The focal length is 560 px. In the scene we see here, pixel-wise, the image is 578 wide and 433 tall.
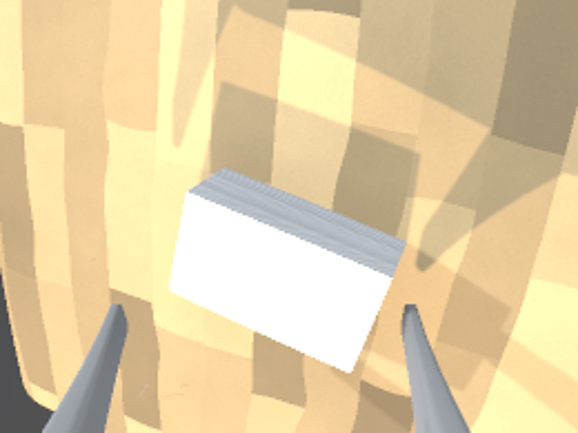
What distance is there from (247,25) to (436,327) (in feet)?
0.33

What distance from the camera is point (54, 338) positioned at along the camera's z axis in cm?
22.4

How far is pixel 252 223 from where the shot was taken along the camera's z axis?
0.14 m

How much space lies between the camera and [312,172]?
0.16 meters

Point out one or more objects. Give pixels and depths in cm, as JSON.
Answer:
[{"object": "block", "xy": [283, 265], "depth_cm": 14.3}]

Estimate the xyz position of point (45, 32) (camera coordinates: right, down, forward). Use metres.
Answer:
(-0.081, -0.063, 0.170)

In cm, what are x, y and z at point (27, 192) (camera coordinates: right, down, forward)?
(-9.9, -1.1, 19.8)

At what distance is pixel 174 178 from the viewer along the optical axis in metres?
0.17

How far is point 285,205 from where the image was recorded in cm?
15.3

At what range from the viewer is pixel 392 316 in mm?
163

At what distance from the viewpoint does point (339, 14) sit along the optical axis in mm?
138

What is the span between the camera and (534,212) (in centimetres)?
13.8
